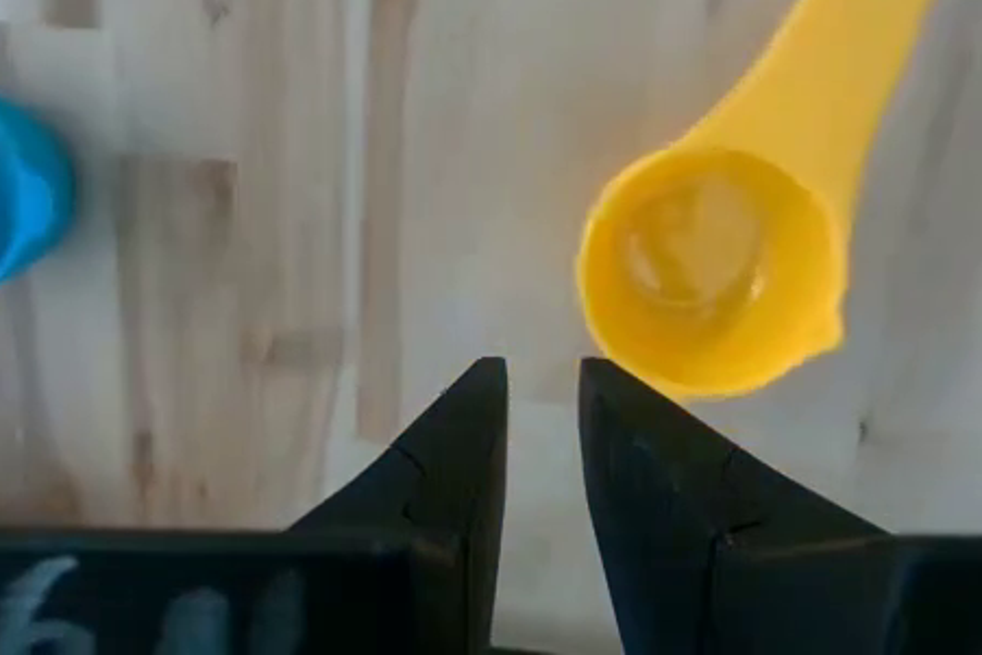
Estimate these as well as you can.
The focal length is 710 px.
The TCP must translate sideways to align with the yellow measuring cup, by 6.5 centimetres to the right.
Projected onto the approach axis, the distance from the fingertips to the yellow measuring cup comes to 12.2 centimetres.
